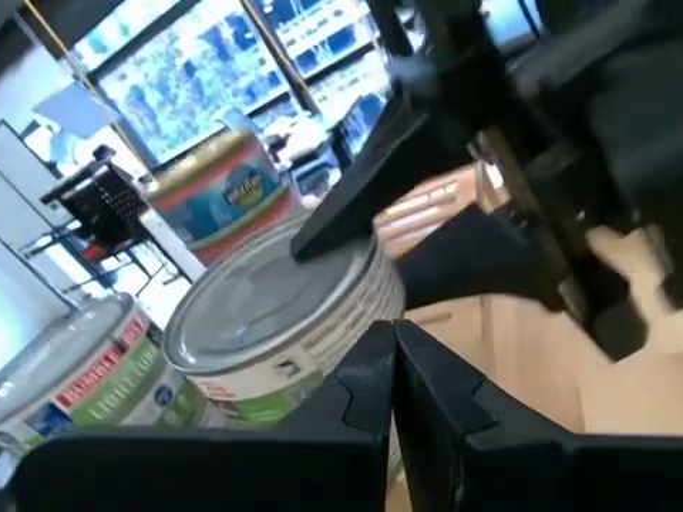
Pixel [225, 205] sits 28.3 cm from the camera.
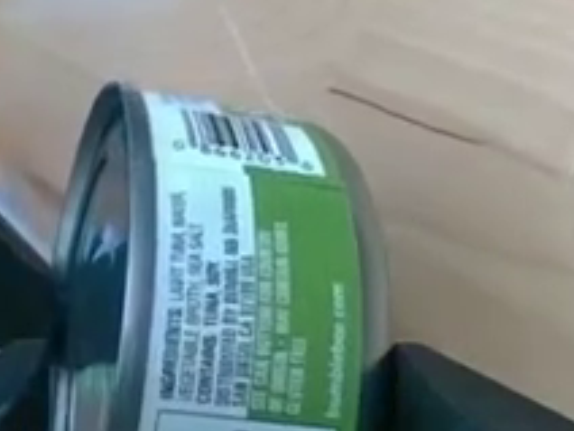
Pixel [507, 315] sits 13.4 cm from the camera.
